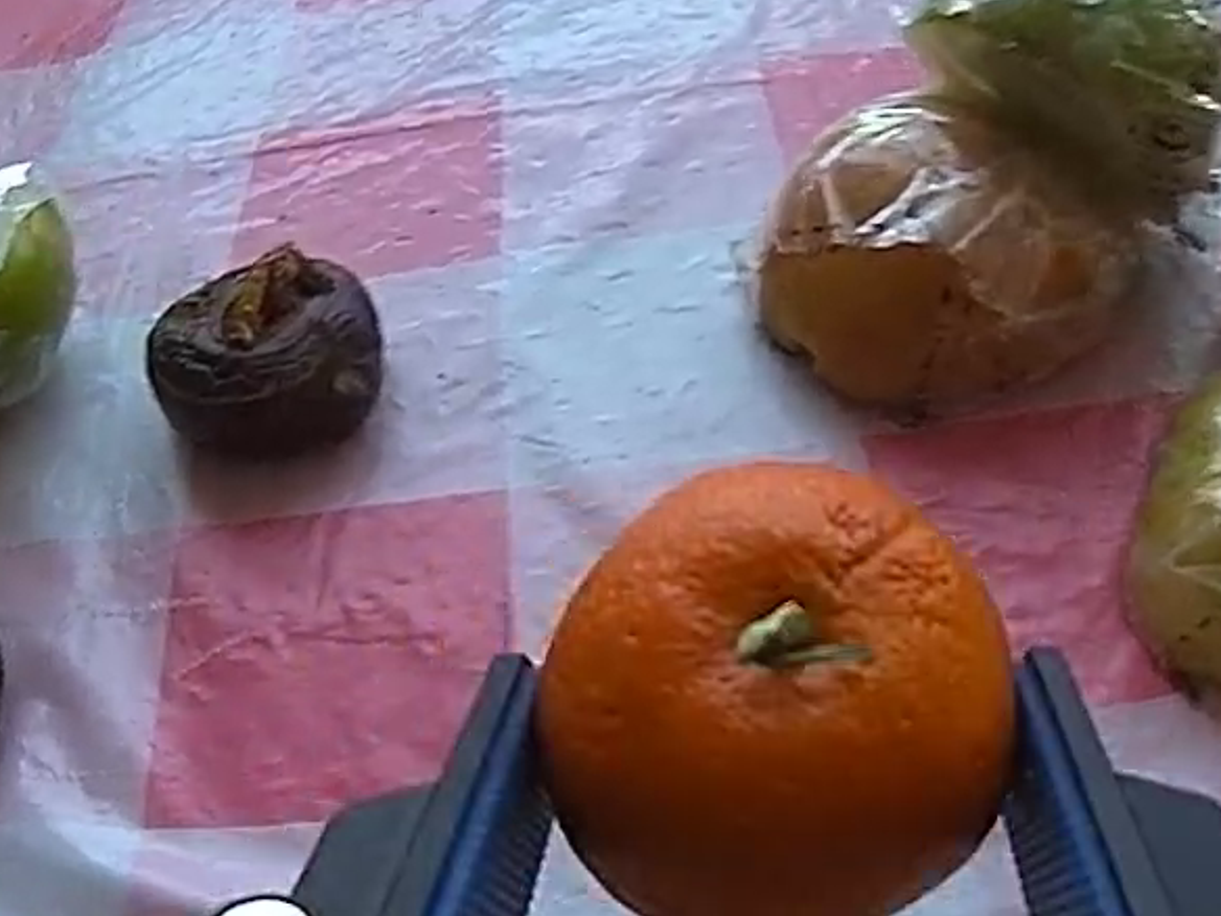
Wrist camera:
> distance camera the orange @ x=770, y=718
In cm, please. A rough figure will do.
That's 10 centimeters.
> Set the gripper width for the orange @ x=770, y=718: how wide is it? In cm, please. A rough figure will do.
I'd estimate 4 centimeters.
